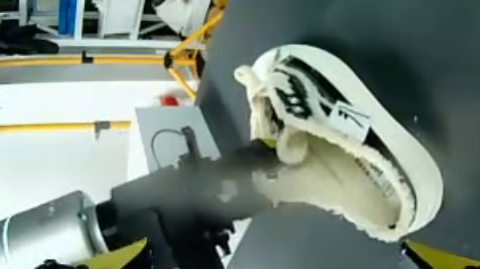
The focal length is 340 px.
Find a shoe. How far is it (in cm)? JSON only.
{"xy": [396, 171], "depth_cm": 23.5}
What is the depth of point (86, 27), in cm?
215.1
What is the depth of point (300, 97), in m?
0.280
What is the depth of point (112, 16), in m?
1.970
